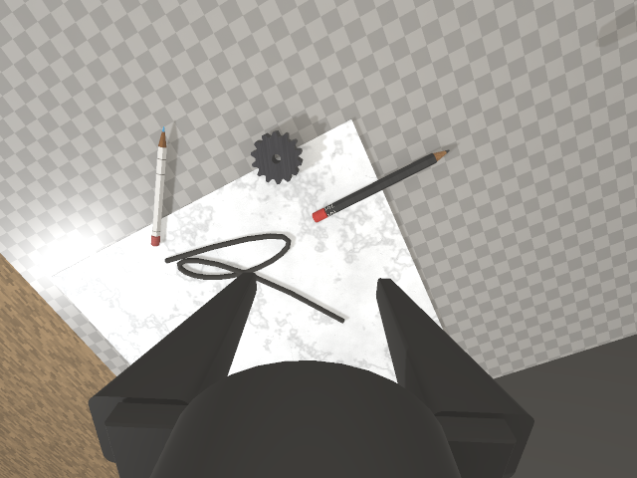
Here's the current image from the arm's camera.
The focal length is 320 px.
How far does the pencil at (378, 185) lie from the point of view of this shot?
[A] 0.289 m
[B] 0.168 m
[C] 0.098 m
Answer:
[A] 0.289 m
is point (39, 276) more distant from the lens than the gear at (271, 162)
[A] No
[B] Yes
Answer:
[B] Yes
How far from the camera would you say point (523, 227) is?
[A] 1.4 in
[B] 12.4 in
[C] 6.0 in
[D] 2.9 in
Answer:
[B] 12.4 in
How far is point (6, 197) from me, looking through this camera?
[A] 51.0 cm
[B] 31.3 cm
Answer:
[B] 31.3 cm
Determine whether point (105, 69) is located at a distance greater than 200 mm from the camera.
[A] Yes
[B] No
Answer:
[A] Yes
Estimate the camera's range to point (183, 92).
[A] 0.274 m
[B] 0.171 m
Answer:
[A] 0.274 m
